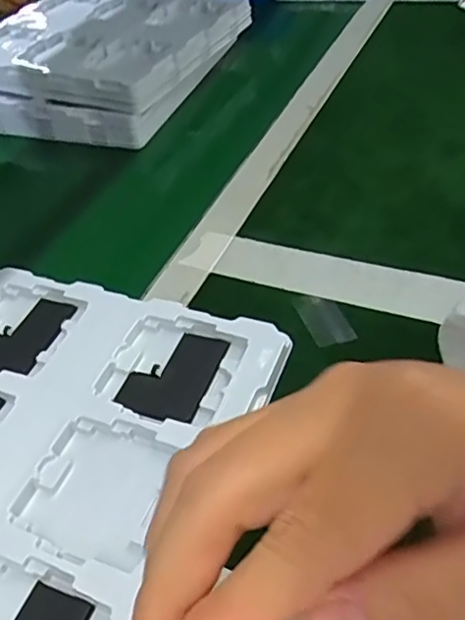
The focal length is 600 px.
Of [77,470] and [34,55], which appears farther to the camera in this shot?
[34,55]

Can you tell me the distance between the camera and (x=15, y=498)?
37.1 centimetres

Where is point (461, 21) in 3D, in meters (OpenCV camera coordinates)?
(0.318, -0.402, 0.854)

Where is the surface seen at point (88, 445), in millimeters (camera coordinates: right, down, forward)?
(-96, 91, 400)

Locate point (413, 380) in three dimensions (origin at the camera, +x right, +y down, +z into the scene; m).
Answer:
(0.041, 0.016, 0.138)

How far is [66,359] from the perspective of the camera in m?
0.449

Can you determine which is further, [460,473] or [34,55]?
[34,55]

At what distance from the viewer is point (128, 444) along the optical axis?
398 millimetres

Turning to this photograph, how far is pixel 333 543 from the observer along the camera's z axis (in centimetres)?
12.8

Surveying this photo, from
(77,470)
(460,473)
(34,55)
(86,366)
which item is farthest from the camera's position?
(34,55)

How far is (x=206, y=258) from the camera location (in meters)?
0.536

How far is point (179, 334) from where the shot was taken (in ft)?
1.524

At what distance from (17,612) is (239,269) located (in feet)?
0.998

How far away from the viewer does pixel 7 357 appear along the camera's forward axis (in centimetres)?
46.7

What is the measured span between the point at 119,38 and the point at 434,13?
46.1cm

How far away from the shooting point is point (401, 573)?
5.15 inches

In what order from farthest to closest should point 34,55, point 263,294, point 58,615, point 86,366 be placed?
point 34,55 → point 263,294 → point 86,366 → point 58,615

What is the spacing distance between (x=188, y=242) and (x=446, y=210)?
238 mm

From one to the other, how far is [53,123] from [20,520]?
19.63 inches

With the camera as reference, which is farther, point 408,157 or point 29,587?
point 408,157

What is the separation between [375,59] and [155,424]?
0.695m

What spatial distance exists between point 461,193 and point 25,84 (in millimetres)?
505

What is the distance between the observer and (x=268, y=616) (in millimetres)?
129
